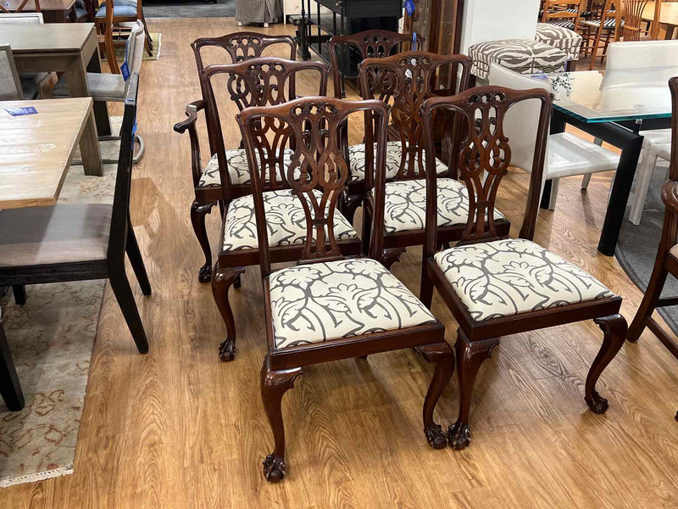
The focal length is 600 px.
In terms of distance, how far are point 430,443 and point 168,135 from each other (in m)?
3.29

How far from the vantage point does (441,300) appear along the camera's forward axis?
98.0 inches

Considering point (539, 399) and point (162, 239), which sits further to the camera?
point (162, 239)

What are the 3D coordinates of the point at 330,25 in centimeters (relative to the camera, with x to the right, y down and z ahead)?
(-8, -220, 571)

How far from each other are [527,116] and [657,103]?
0.72 m

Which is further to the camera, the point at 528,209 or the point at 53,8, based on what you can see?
the point at 53,8

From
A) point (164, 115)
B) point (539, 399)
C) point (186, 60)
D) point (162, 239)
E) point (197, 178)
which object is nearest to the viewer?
point (539, 399)

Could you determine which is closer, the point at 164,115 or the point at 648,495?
the point at 648,495

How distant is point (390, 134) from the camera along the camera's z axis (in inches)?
115

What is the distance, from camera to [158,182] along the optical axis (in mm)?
3539

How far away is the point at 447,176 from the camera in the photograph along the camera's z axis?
2.45 m

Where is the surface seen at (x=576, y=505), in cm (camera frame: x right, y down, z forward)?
(64, 67, 160)

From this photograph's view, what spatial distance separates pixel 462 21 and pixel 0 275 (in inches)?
114

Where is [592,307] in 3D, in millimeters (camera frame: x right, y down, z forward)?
(730, 152, 1711)

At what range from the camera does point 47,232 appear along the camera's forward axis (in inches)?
79.6

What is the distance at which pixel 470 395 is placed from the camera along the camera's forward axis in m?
1.71

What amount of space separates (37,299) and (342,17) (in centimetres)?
351

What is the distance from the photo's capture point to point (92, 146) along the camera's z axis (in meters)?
3.57

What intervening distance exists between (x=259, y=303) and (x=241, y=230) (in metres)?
0.52

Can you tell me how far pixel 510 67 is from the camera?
10.6 feet

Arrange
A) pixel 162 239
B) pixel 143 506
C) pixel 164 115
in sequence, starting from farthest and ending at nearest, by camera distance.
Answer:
pixel 164 115
pixel 162 239
pixel 143 506

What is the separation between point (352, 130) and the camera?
442 centimetres

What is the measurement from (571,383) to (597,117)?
1220 millimetres
